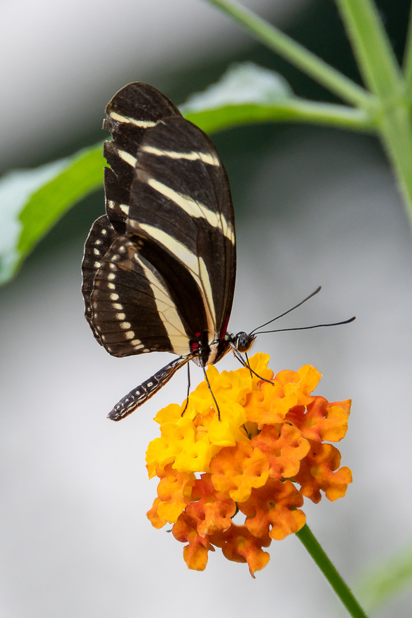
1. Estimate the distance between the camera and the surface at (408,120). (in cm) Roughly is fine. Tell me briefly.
Roughly 17 centimeters.
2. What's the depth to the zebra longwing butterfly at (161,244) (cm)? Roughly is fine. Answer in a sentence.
It's 15 centimeters away.
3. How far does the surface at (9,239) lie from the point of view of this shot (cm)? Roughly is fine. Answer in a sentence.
It's roughly 17 centimeters from the lens.
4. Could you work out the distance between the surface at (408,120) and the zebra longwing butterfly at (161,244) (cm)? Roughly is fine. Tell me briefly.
Around 6 centimeters.
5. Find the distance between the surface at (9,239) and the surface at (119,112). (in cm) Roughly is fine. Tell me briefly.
Looks like 4 centimeters.
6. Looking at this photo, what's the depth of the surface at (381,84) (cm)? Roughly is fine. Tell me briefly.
17 centimeters or so.
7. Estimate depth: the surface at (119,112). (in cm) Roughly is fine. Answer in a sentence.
The camera is 15 centimeters from the surface at (119,112).
